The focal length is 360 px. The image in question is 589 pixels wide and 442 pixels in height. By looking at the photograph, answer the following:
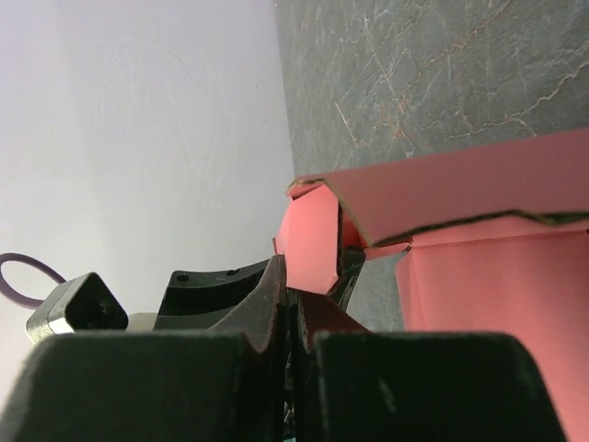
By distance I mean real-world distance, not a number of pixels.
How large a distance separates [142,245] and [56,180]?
0.200 meters

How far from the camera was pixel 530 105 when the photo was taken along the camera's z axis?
114 millimetres

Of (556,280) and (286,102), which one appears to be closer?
(556,280)

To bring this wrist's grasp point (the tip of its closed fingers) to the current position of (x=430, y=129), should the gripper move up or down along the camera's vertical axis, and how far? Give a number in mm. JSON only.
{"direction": "up", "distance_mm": 63}

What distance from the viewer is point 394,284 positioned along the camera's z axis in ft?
0.824

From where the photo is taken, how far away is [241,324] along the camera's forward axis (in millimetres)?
82

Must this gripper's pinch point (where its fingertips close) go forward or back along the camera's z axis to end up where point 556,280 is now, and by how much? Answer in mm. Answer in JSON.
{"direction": "back", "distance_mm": 35}

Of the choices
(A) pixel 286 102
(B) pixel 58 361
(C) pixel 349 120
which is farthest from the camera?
(A) pixel 286 102

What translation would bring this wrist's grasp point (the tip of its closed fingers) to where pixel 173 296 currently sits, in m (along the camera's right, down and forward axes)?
(-0.074, 0.029, 0.079)

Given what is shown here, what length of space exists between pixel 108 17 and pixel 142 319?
0.656 meters

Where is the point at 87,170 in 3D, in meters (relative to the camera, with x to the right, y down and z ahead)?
(-0.397, -0.098, 0.692)

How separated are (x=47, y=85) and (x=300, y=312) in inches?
30.58

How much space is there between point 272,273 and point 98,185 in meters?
0.691

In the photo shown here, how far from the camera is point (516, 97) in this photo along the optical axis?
0.119m

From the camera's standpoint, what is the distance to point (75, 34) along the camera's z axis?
0.650 m

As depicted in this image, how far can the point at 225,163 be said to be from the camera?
2.389 feet

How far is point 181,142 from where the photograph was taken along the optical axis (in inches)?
27.95

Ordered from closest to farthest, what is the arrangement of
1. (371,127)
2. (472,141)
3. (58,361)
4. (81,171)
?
(58,361) < (472,141) < (371,127) < (81,171)

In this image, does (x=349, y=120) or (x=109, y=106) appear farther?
(x=109, y=106)

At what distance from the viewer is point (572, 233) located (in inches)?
4.29

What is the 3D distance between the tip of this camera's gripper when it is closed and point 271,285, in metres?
0.039

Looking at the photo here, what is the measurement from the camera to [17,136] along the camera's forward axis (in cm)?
66.2

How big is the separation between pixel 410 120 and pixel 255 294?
0.140 metres

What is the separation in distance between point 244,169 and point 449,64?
0.606 meters

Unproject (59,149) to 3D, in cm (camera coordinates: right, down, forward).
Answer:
(-44.4, -13.7, 67.8)

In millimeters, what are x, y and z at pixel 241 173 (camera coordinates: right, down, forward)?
(-105, -98, 736)

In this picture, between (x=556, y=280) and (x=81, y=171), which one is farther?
(x=81, y=171)
